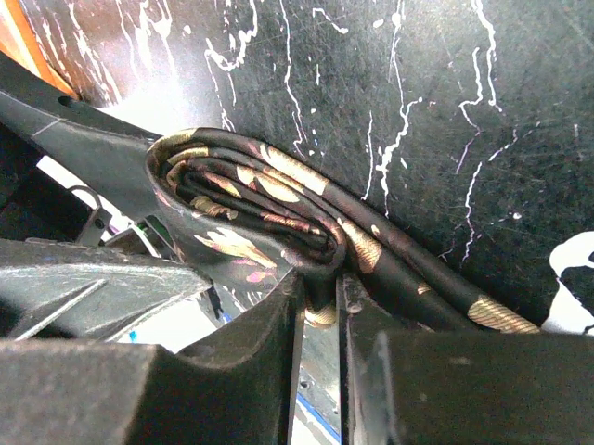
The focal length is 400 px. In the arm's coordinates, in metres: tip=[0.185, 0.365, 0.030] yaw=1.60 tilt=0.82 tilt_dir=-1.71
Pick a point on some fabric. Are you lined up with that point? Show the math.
Fabric: pixel (262, 220)
Going straight down, the gripper lands at: (348, 253)
Error right in the image ≈ -0.024 m
Error up in the image ≈ 0.015 m
Image right, in the arm's axes = (cos(yaw), sin(yaw)) = (cos(1.60), sin(1.60)) = (-0.029, 1.000)
Image up, in the arm's axes = (-sin(yaw), cos(yaw)) = (-1.000, -0.029)
Move = error right × image right + error up × image up = -0.024 × (-0.029, 1.000) + 0.015 × (-1.000, -0.029) = (-0.014, -0.024) m
New position = tip + move = (0.185, 0.365) + (-0.014, -0.024) = (0.171, 0.341) m
Distance to move = √((-0.014)² + (-0.024)²) = 0.028 m
Lined up (within 0.02 m)? 0.028 ≥ 0.02, so no
